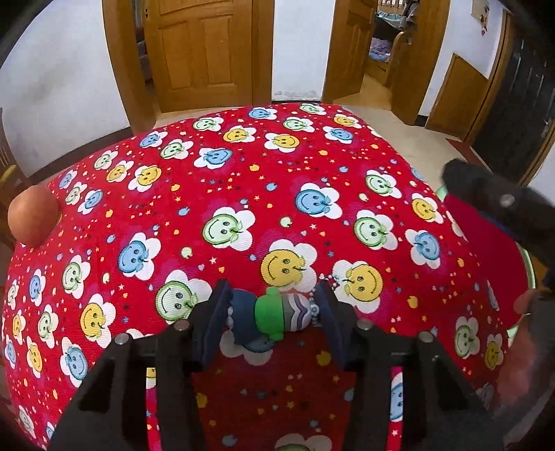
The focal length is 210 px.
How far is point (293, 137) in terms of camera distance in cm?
21.9

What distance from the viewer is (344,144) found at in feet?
0.717

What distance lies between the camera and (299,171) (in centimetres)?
18.6

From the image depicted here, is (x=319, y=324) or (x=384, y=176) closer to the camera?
(x=319, y=324)

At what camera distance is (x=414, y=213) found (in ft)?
0.539

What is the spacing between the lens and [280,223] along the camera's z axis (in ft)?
0.501

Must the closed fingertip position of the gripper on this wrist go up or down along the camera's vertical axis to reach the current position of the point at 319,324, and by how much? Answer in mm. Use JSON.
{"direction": "down", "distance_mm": 20}

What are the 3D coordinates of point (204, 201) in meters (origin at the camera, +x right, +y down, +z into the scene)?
(-0.056, -0.023, 0.162)

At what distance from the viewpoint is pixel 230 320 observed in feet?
0.342

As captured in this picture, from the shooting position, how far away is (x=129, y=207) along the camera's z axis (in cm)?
15.9

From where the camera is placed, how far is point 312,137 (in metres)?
0.222

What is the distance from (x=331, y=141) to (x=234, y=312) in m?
0.203

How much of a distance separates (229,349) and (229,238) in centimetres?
7.3

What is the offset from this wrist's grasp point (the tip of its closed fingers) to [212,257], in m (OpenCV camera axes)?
(-0.041, -0.016, 0.004)

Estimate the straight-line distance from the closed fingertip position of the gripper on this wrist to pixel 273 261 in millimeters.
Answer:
15

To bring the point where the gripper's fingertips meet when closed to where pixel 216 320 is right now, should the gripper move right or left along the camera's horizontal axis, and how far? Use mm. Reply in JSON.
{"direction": "left", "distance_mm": 25}

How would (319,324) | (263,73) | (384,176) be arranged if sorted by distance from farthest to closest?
(263,73) → (384,176) → (319,324)

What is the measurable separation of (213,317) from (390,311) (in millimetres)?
108

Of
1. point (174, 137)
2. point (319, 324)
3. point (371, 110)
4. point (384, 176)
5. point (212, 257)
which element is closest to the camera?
point (319, 324)

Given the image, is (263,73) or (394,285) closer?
(394,285)

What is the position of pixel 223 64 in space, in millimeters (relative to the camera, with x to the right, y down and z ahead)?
(-355, -1144, 1115)

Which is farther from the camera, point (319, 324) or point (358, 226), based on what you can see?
point (358, 226)

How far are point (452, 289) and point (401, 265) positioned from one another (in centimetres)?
5.6

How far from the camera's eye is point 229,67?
113.8cm

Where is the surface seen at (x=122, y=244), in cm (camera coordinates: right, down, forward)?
(-12.0, 1.2, 13.7)

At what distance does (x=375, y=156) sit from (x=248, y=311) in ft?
0.670

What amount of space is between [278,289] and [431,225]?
15.1cm
